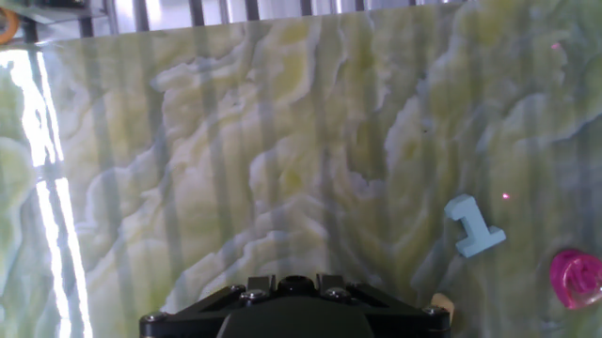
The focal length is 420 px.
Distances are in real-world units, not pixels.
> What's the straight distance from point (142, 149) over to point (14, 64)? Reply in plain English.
10.7 cm
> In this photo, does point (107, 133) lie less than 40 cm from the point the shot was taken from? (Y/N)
Y.
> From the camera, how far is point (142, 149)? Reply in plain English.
Close to 31.4 cm.
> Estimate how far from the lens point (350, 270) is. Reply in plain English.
32.9 cm or so.
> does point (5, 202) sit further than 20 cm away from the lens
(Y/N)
Y.
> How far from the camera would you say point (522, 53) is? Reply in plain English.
The depth is 32.0 cm.
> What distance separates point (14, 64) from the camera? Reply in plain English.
30.4 cm from the camera.
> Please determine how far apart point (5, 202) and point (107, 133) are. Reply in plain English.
I'd say 9.1 cm.
